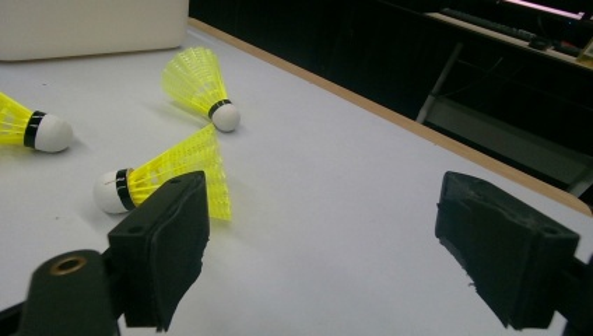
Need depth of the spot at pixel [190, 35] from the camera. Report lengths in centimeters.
~50.8 centimeters
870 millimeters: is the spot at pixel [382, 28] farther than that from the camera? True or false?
true
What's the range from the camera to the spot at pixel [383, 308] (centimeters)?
~18.3 centimeters
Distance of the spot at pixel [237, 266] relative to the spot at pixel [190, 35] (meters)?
~0.453 meters
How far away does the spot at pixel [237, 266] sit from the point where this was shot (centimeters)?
~18.3 centimeters
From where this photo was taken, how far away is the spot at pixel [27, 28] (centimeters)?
~29.5 centimeters
